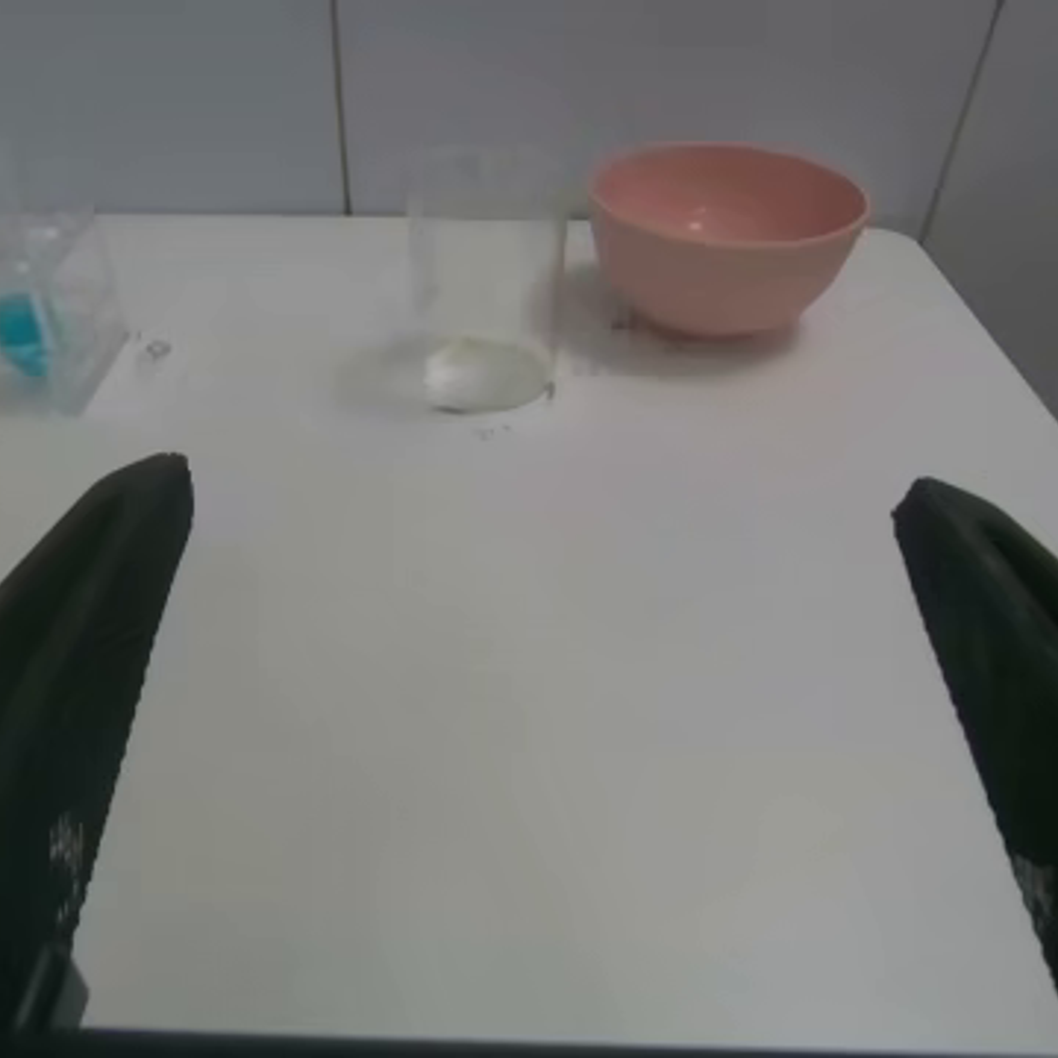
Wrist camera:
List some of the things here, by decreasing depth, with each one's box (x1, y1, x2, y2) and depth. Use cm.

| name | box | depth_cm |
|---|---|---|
| pink bowl | [591, 144, 870, 338] | 56.9 |
| clear glass beaker | [409, 147, 570, 411] | 42.0 |

